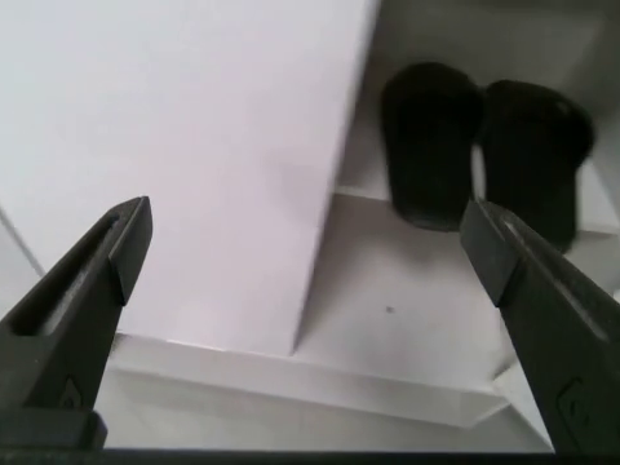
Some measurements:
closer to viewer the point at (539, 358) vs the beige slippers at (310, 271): Not in frame.
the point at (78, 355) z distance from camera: 7.8 centimetres.
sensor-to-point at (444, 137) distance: 32.3 centimetres.
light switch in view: No.
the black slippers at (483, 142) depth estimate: 31.7 centimetres.
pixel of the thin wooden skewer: Not visible.
